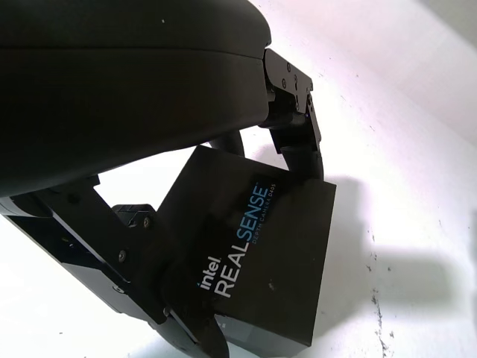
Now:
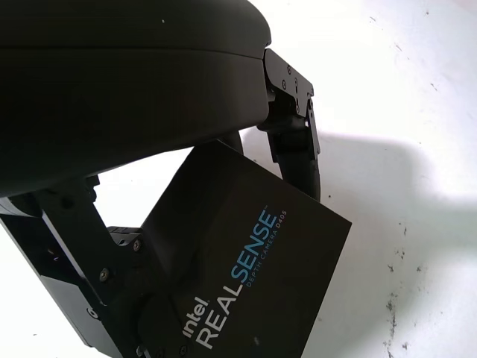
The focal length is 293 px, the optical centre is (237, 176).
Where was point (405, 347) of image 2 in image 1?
[392, 335]
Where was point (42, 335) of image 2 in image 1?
[72, 334]
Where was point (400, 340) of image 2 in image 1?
[387, 330]
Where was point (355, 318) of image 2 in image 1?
[349, 312]
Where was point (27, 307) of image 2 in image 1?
[55, 305]
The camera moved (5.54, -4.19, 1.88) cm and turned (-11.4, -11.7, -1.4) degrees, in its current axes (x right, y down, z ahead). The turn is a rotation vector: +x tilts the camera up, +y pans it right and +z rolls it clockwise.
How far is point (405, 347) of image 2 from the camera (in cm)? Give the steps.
Same point in image 1: (392, 335)
Lens distortion: small
Without the rotation = (392, 335) rotated by (11.4, 11.7, 1.4) degrees = (456, 286)
Disparity in y = 286 - 347 = -61 px
Pixels from centre = 286 - 176 = 110 px
Depth = (focal length * move down - pixels from centre * move ahead) / disparity = (293 * (-4.19) - 110 * 1.88) / (-61) = (-1227.67 - 206.8) / (-61) = -1434.47 / (-61) = 23.5 cm
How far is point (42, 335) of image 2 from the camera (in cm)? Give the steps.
Same point in image 1: (72, 334)
Lens distortion: small
Without the rotation = (72, 334) rotated by (11.4, 11.7, 1.4) degrees = (150, 253)
Disparity in x = 150 - 42 = 108 px
Pixels from centre = 150 - 237 = -87 px
Depth = (focal length * move right - pixels from centre * move ahead) / disparity = (293 * 5.54 - (-87) * 1.88) / 108 = (1623.22 - (-163.56)) / 108 = 1786.78 / 108 = 16.5 cm
